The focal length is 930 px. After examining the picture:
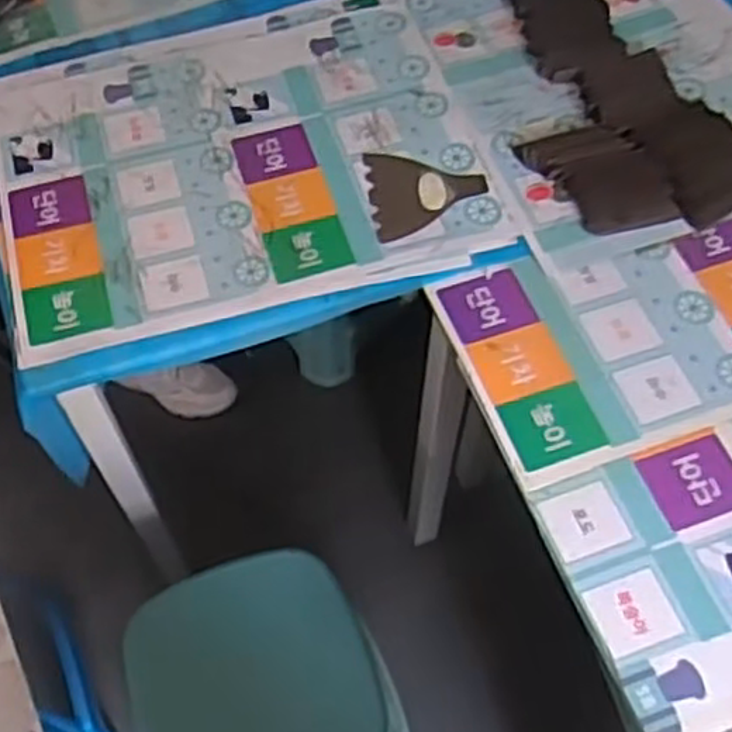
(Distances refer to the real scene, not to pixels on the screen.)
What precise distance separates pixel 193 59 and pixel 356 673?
74.8 cm

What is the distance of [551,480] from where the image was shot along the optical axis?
0.87 meters

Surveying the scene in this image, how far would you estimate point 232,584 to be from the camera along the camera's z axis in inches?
43.55

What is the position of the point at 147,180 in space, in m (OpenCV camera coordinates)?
(-0.242, -0.204, 1.011)

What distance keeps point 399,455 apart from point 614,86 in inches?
30.53

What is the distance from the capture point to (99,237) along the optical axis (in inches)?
38.31

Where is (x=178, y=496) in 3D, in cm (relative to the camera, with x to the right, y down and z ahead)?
(-37.5, 25.9, 184.3)

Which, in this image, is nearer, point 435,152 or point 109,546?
point 435,152

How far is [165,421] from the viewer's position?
1830mm

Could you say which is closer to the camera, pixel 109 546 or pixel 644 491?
pixel 644 491

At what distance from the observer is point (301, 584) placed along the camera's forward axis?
1118 mm

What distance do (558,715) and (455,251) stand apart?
0.77 m

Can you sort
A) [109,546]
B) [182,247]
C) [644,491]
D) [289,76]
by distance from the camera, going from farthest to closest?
[109,546] > [289,76] > [182,247] > [644,491]

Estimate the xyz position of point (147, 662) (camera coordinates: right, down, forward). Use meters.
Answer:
(-0.253, 0.342, 1.071)

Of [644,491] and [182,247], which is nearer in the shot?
[644,491]

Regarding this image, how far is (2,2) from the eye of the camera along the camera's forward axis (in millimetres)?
1126

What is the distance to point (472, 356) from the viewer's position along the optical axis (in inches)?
35.94

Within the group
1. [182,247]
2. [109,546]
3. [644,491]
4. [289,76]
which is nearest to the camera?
[644,491]

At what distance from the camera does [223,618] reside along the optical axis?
1.10m

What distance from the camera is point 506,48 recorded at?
1.10m

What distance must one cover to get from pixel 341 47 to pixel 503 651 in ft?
3.08

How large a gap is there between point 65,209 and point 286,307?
0.902 ft

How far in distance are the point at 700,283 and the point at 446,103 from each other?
0.34 meters
